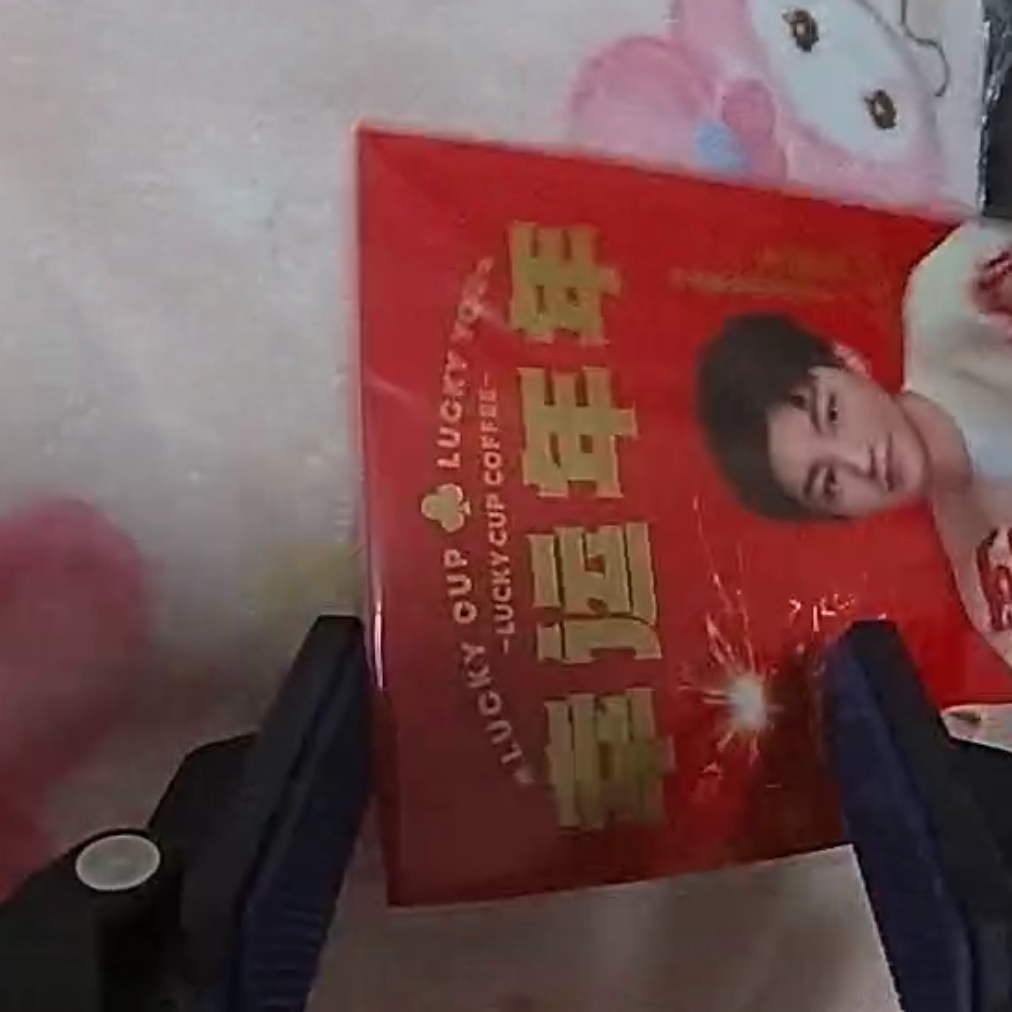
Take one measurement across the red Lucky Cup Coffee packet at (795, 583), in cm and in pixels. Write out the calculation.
Real size ≈ 8.5 cm
Endpoints: (775, 192), (810, 849)
Apparent size = sqrt((810 - 775)^2 + (849 - 192)^2) = 658 px
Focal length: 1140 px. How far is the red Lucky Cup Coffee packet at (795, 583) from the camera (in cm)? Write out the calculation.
Depth = focal length * real size / apparent size = 1140 * 8.5 / 658 = 14.7 cm
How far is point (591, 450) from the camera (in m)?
0.131
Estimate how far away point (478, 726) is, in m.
0.118
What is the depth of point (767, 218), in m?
0.151
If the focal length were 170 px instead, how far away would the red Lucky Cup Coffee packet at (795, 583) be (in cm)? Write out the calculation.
Depth = focal length * real size / apparent size = 170 * 8.5 / 658 = 2.2 cm
